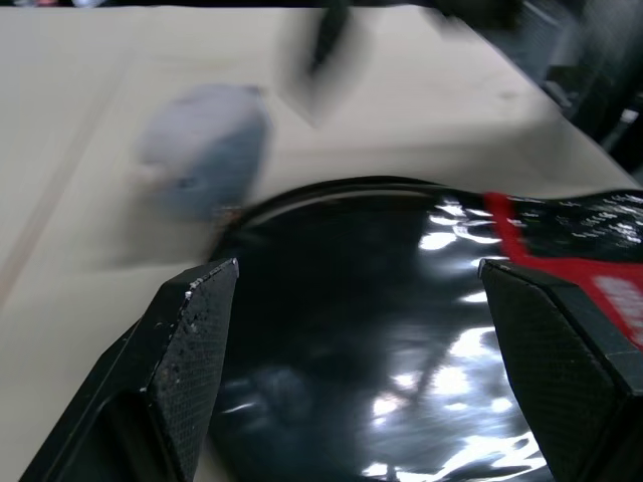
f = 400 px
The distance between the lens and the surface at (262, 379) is fifteen centimetres.
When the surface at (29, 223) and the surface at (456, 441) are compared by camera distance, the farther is the surface at (29, 223).
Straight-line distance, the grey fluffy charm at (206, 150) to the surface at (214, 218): four centimetres.
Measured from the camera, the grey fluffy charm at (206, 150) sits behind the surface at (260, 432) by six centimetres.
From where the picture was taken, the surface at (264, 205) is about twenty-one centimetres away.
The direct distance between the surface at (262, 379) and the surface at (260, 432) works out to two centimetres.
